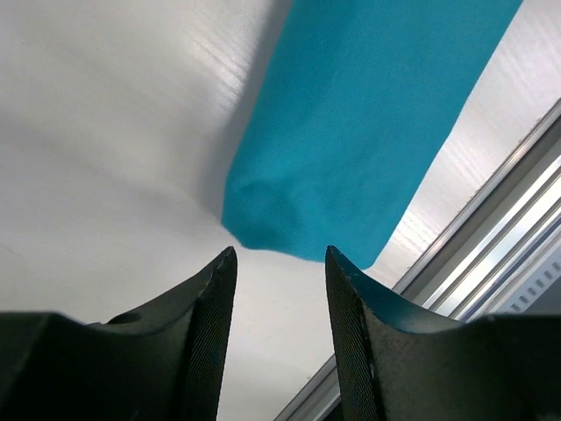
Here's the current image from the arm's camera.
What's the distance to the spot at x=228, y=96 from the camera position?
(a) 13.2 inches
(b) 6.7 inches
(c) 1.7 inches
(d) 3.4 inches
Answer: (b)
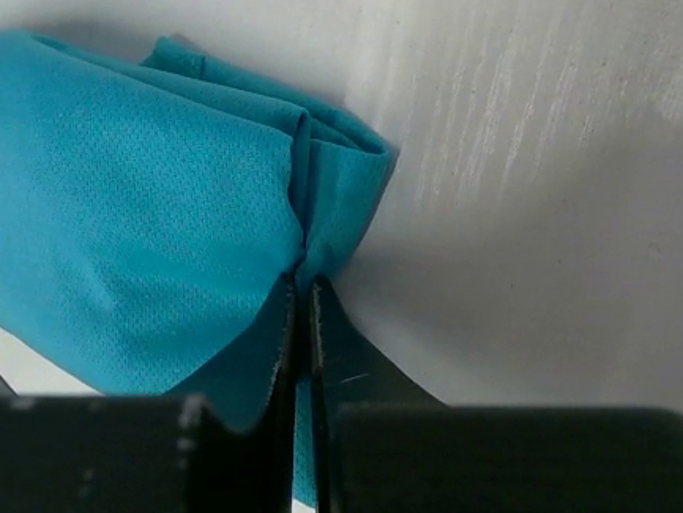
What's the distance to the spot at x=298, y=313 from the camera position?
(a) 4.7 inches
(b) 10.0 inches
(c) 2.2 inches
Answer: (a)
